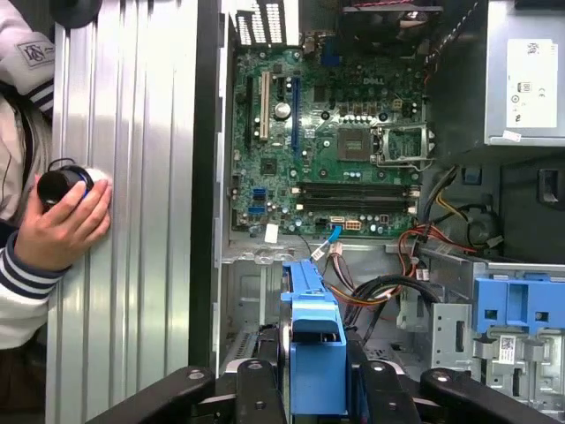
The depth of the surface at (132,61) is forty-nine centimetres.
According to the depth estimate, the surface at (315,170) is forty-five centimetres from the camera.
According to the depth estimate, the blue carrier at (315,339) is fourteen centimetres from the camera.
